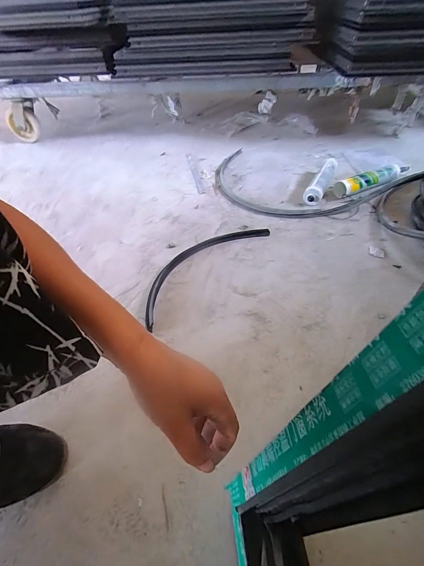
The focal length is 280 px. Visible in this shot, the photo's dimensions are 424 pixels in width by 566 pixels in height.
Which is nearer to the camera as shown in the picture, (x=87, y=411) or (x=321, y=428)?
(x=321, y=428)

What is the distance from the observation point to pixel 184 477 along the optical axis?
36.6 cm

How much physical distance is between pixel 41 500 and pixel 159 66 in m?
1.264

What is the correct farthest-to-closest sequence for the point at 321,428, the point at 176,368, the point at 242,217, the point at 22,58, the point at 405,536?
the point at 22,58, the point at 242,217, the point at 405,536, the point at 176,368, the point at 321,428

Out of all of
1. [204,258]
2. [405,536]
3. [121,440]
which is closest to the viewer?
[405,536]

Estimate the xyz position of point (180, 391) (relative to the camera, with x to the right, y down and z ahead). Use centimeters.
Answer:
(-2.6, 9.1, 23.6)

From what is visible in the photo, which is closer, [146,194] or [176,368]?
[176,368]

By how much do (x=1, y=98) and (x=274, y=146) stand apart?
115.3cm

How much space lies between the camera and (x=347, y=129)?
1.354 m

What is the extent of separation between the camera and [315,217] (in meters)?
0.768

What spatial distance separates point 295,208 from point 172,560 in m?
0.759

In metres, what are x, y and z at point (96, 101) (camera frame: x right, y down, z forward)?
(-0.734, -1.152, 1.796)

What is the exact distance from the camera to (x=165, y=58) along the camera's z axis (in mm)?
1031

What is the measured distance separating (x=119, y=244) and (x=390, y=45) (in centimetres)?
99.9

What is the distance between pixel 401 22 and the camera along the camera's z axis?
2.650 ft

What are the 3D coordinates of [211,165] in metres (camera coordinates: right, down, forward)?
(-0.002, -0.437, 1.055)

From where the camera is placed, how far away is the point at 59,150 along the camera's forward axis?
3.909 ft

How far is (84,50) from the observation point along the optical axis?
111.6 centimetres

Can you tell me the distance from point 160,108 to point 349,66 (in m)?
0.811

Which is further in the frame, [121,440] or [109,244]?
[109,244]

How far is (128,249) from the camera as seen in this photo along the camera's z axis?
70.6 centimetres

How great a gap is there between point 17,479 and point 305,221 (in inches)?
29.79

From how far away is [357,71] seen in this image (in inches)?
36.51
